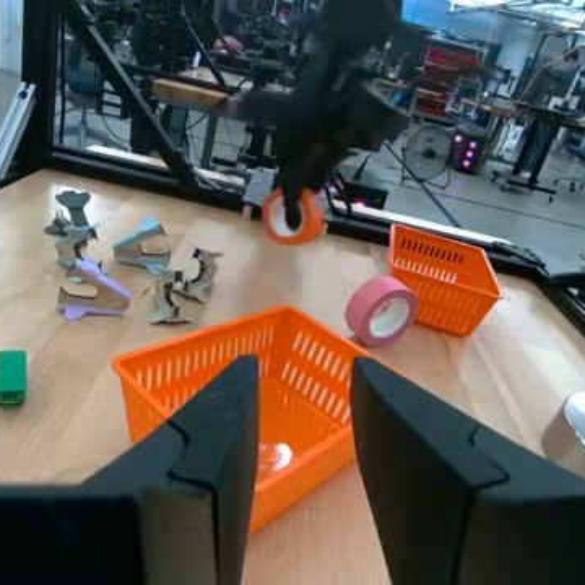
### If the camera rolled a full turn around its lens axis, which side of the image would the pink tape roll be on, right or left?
right

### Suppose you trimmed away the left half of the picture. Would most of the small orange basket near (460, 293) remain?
yes

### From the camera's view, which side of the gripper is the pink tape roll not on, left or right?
left

